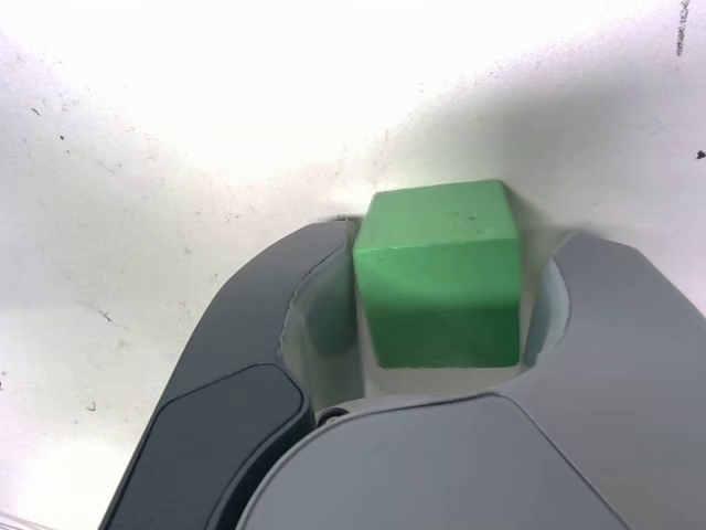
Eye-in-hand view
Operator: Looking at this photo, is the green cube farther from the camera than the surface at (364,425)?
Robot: Yes.
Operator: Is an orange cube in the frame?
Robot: No.
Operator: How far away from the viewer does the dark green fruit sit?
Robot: Not in frame.
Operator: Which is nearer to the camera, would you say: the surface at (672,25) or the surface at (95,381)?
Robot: The surface at (672,25).
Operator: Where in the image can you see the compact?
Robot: Not in the image.
